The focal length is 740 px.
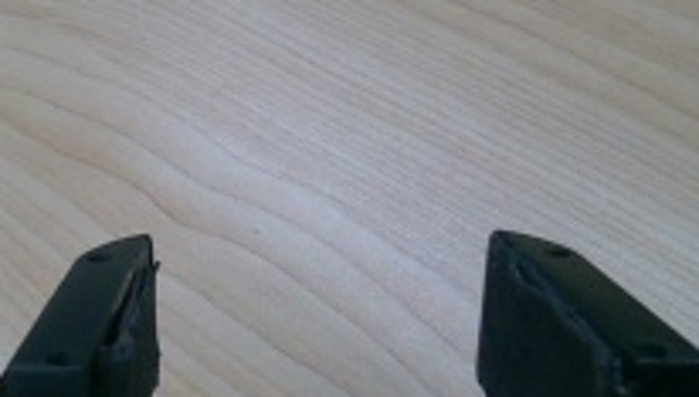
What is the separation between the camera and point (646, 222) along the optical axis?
8.25 inches

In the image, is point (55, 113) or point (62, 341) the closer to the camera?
point (62, 341)

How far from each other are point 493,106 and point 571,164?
0.03 meters

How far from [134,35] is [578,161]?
0.16m

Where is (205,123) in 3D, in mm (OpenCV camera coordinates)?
(-47, -24, 238)

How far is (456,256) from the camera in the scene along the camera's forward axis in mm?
207

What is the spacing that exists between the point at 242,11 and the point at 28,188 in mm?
97

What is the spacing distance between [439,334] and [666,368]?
126mm

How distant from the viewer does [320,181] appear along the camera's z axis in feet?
0.73

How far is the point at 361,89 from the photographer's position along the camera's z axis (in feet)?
0.79

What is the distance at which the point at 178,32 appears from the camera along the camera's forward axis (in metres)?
0.26

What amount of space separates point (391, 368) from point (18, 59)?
17.7cm

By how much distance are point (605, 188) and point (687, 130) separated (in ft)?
0.10

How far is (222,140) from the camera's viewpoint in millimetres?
234

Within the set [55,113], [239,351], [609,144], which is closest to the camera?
[239,351]

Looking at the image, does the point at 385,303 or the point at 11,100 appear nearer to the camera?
the point at 385,303

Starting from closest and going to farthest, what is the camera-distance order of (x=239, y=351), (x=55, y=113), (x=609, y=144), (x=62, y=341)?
(x=62, y=341) → (x=239, y=351) → (x=609, y=144) → (x=55, y=113)

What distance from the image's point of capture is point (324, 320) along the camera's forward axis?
0.654 ft

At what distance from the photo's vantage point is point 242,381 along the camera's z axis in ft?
0.63

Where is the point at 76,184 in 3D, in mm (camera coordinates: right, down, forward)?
(-88, -5, 229)

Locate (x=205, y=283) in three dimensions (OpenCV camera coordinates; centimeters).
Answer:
(-4.2, 2.4, 20.8)

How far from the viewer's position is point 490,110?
233mm

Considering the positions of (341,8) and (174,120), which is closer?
(174,120)
